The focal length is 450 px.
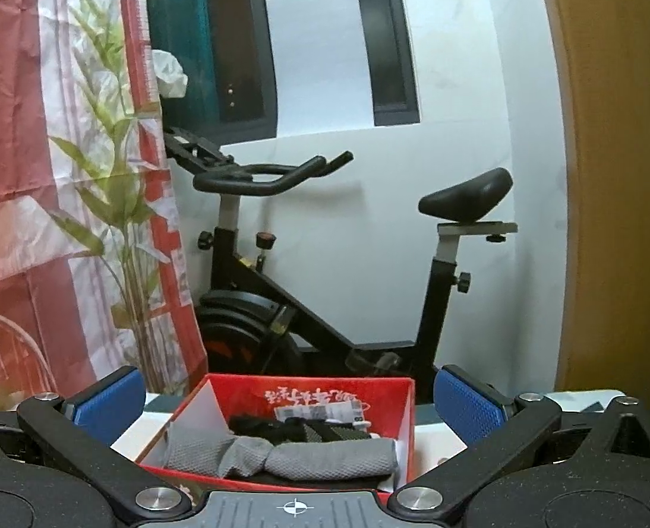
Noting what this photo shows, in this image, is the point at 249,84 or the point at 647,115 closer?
the point at 647,115

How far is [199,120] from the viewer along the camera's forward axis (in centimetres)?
155.3

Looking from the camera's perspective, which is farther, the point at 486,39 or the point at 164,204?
the point at 486,39

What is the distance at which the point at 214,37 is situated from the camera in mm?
1488

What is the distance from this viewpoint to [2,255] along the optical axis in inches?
21.36

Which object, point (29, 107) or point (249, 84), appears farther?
point (249, 84)

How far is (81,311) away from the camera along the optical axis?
72.2 cm

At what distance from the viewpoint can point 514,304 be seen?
1306mm

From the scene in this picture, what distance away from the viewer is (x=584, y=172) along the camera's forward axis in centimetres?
64.8

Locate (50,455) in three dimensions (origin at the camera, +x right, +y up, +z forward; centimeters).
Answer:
(-5.2, -3.8, 6.8)

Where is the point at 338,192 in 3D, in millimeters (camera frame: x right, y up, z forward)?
(44, 220, 1349)

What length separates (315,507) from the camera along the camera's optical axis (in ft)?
0.198

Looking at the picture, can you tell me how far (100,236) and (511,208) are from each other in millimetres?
1115

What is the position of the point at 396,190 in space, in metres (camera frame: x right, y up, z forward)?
(0.216, 0.220, 1.312)

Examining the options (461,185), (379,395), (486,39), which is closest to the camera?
(379,395)

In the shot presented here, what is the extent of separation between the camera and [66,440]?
70 millimetres

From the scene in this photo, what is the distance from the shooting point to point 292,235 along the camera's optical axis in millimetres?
1411

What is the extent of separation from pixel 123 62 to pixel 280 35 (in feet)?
2.350

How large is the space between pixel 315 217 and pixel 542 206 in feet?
2.298

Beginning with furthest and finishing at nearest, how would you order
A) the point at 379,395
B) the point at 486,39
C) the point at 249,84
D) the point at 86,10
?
the point at 249,84 → the point at 486,39 → the point at 86,10 → the point at 379,395

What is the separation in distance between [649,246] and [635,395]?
0.315m

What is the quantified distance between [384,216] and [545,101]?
0.641 meters

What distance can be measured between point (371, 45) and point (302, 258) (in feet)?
2.463
